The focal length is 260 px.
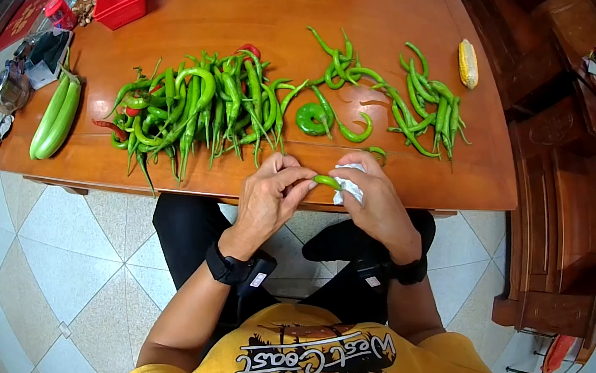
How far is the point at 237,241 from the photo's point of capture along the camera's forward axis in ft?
1.02

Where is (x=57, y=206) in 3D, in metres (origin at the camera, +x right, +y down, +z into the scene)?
(-1.068, 0.104, 0.794)

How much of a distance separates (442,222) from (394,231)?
0.92 m

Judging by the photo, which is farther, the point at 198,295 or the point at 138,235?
the point at 138,235

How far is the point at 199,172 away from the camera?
0.35 metres

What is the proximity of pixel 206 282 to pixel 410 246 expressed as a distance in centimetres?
25.6

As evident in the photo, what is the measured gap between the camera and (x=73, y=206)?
806 millimetres

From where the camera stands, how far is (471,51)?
0.44 metres

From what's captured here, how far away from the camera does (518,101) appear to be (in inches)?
35.16

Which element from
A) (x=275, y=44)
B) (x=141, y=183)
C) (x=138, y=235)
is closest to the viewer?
(x=141, y=183)

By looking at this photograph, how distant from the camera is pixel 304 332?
0.863 feet

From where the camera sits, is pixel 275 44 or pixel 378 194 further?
pixel 275 44

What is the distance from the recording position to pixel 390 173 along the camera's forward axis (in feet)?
1.28

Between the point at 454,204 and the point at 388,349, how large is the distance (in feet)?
0.90

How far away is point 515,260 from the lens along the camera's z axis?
92.1cm

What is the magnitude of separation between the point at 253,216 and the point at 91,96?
1.293 ft

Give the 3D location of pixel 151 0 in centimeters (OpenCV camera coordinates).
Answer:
(-32.9, -42.2, 41.3)

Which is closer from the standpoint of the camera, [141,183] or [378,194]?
[378,194]

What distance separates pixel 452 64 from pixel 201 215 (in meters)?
0.61

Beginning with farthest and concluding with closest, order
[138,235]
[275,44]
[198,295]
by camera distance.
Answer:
[138,235] → [275,44] → [198,295]

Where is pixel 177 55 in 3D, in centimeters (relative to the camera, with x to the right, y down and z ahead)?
(-21.4, -23.2, 38.9)

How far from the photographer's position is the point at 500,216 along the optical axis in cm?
106.9

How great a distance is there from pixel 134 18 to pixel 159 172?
37.2 cm
